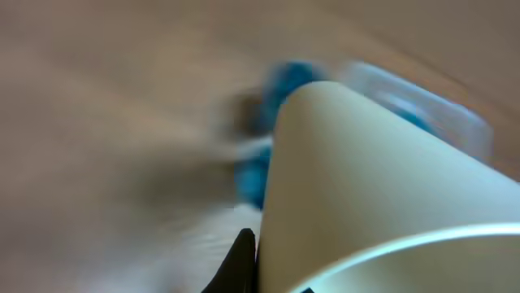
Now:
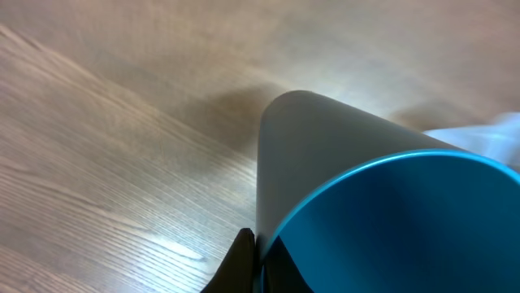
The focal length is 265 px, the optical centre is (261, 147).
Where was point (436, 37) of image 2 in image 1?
[339, 38]
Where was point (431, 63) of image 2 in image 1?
[339, 55]
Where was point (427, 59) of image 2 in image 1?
[336, 52]
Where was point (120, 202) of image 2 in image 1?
[94, 161]
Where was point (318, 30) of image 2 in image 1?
[260, 29]
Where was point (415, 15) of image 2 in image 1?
[324, 24]
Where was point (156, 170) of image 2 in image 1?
[130, 132]
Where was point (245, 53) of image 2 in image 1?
[206, 41]
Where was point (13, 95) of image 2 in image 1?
out of view
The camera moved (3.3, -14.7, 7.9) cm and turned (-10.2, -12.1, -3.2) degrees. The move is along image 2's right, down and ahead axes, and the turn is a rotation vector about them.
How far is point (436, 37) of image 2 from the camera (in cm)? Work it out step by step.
Same point in image 1: (339, 38)
Lens distortion: small
Without the rotation = (339, 38) rotated by (10.2, 12.1, 3.2) degrees = (426, -30)
Disparity in y = -30 - 37 = -67 px
Pixels from centre = -30 - 147 = -177 px
Depth = (focal length * move down - pixels from centre * move ahead) / disparity = (265 * (-14.7) - (-177) * 7.9) / (-67) = (-3895.5 - (-1398.3)) / (-67) = -2497.2 / (-67) = 37.3 cm
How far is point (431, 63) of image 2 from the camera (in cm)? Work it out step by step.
Same point in image 1: (339, 55)
Lens distortion: small
Without the rotation = (339, 55) rotated by (10.2, 12.1, 3.2) degrees = (423, -7)
Disparity in y = -7 - 63 = -70 px
Pixels from centre = -7 - 147 = -154 px
Depth = (focal length * move down - pixels from centre * move ahead) / disparity = (265 * (-14.7) - (-154) * 7.9) / (-70) = (-3895.5 - (-1216.6)) / (-70) = -2678.9 / (-70) = 38.3 cm
